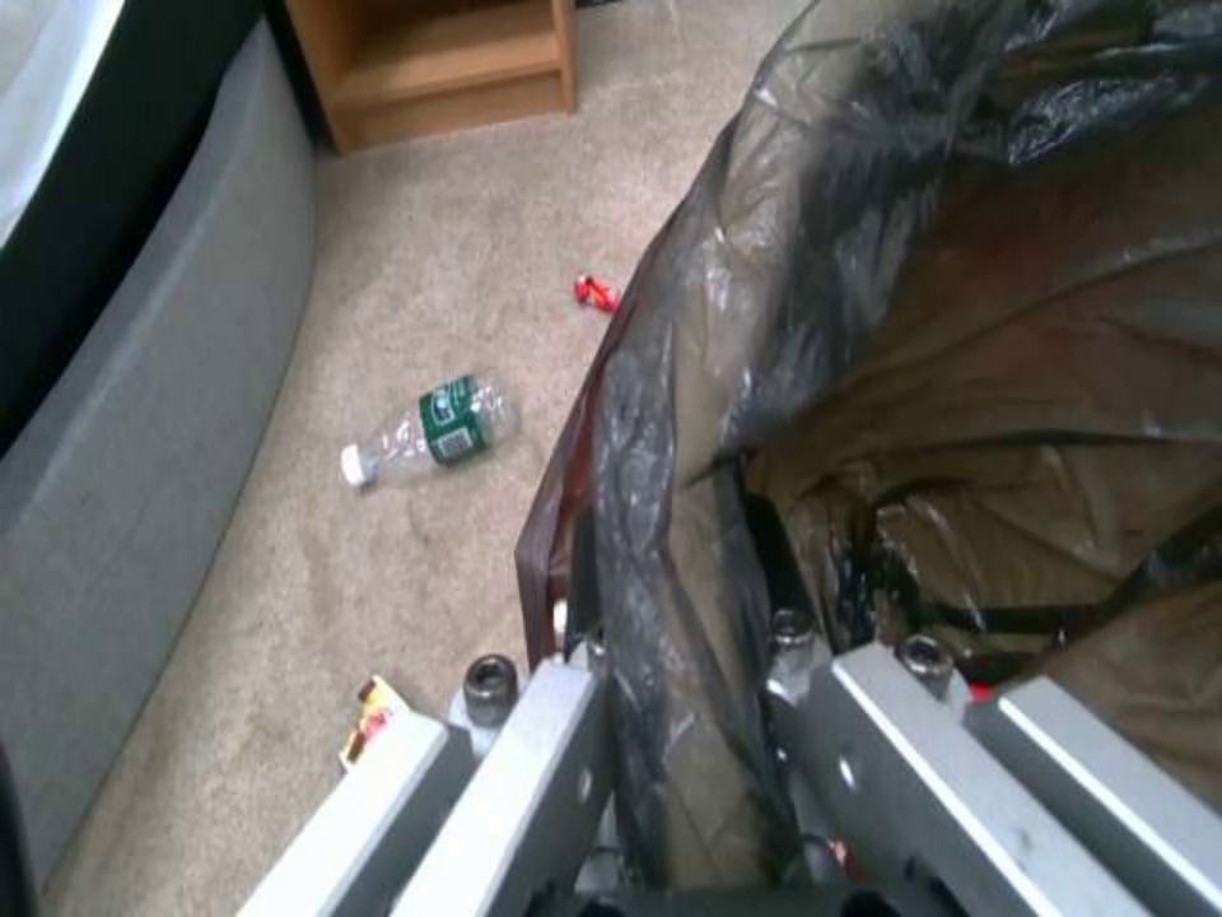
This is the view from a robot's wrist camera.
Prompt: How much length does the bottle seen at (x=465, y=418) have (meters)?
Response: 0.191 meters.

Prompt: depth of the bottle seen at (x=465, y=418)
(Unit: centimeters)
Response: 67.7 centimeters.

